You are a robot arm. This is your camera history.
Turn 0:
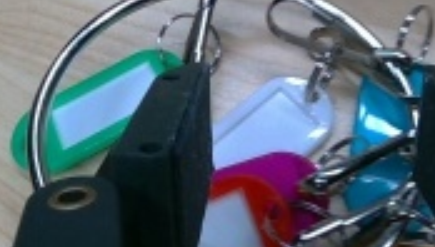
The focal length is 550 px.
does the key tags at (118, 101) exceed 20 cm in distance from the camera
No.

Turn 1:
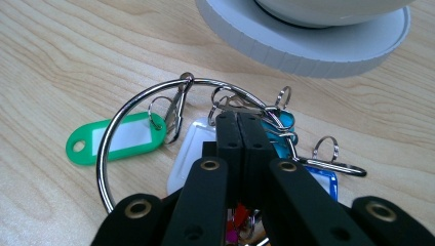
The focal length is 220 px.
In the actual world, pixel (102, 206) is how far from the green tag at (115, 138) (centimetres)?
Around 3.1 cm.

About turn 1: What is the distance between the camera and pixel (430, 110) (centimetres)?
Around 14.4 cm.

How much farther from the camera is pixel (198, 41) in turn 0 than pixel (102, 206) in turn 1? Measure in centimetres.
5.0 cm.

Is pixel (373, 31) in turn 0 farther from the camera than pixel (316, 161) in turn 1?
Yes.

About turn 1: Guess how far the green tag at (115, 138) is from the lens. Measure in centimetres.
Around 10.8 cm.

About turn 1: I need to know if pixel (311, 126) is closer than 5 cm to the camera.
No.

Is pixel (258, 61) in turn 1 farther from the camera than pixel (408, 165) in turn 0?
Yes.

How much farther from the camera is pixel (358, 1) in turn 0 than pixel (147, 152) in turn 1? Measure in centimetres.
4.5 cm.

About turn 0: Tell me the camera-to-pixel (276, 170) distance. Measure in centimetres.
Around 12.5 cm.

